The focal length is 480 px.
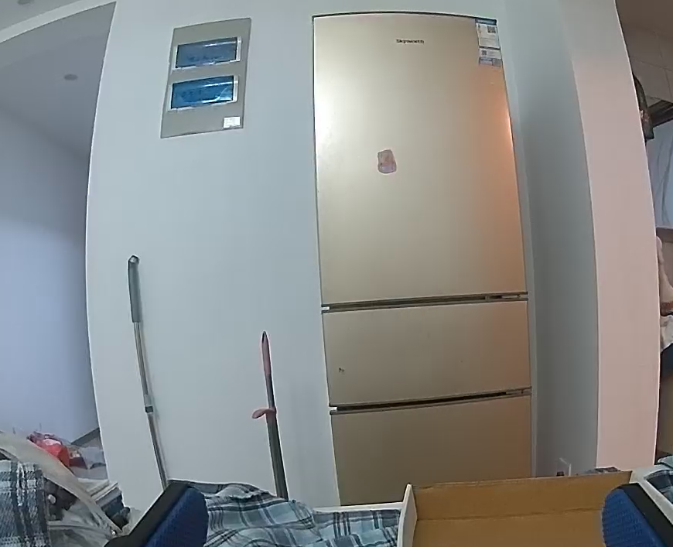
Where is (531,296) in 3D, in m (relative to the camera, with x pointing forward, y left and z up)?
(1.697, -0.737, -0.076)

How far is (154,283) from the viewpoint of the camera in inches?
66.25

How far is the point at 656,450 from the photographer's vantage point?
129.7cm

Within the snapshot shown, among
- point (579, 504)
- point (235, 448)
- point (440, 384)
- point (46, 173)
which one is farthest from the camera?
point (46, 173)

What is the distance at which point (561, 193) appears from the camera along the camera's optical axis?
4.735 feet

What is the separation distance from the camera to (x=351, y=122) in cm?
119.0

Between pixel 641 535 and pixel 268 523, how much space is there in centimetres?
44.8

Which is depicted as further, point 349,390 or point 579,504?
point 349,390

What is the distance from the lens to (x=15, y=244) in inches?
109.00

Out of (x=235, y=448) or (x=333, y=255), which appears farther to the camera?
(x=235, y=448)

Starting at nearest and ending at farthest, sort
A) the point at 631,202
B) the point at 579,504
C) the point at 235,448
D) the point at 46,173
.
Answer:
1. the point at 579,504
2. the point at 631,202
3. the point at 235,448
4. the point at 46,173

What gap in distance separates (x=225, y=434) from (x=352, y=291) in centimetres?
85.0

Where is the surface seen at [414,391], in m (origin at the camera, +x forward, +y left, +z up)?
(1.139, -0.191, -0.292)

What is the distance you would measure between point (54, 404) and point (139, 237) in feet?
7.002

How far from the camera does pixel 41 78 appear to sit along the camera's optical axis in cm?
236.3

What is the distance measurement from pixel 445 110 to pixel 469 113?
6.6cm

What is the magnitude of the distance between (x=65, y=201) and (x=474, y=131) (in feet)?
10.983

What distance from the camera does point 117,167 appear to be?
171.4 centimetres

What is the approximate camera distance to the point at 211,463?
5.361ft

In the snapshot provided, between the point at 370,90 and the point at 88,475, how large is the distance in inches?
112.08

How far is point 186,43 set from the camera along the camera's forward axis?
1.746 m

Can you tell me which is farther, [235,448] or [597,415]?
[235,448]

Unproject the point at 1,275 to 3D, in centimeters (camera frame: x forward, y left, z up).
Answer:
(262.6, 226.5, 9.3)
